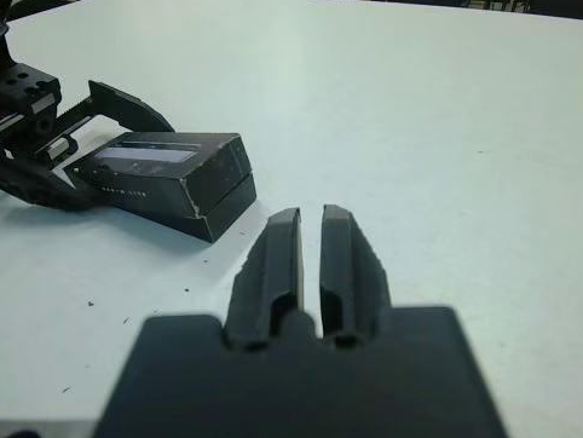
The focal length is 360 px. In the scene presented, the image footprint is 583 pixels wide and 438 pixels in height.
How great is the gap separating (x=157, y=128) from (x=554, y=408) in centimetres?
27.5

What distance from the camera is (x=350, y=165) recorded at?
0.814 feet

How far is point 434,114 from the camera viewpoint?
29.4cm

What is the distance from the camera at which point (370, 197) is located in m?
0.220

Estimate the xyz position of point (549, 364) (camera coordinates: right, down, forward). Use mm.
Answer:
(102, 58, 134)

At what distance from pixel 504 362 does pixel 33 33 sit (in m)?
0.741

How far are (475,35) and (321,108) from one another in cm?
27.7

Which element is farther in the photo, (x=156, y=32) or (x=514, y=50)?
(x=156, y=32)

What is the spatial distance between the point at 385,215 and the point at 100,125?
263 millimetres

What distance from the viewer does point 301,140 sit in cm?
27.7

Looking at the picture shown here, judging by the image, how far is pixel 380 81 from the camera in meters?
0.352

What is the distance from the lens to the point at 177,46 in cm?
47.7

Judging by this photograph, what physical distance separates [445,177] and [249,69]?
0.260 m

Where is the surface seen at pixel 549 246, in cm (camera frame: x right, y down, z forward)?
(13.4, 1.4, 17.9)

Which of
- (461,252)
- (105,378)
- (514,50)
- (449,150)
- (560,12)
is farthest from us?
(560,12)

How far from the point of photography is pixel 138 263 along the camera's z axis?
0.198 meters

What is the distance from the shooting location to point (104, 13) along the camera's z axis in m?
0.647

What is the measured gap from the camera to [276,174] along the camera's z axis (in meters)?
0.246

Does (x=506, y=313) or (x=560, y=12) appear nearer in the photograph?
(x=506, y=313)

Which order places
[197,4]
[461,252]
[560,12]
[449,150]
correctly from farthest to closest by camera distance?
[560,12] → [197,4] → [449,150] → [461,252]

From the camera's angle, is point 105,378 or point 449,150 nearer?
point 105,378

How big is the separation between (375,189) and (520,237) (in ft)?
0.279

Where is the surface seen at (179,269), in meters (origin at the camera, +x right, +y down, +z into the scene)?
(-0.059, 0.027, 0.192)
